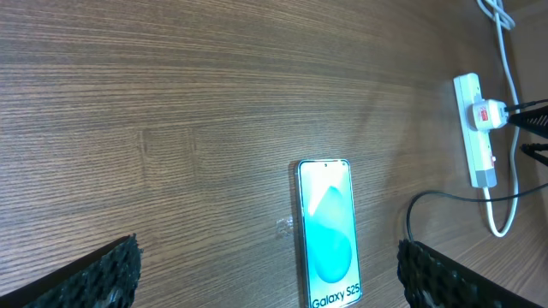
In the photo, does the phone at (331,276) appear to the left of the hand? No
In the end effector's frame, where vertically is the phone compared with the gripper's line of pointing (cm)? Digits only. Use signs: + is down. +14.9
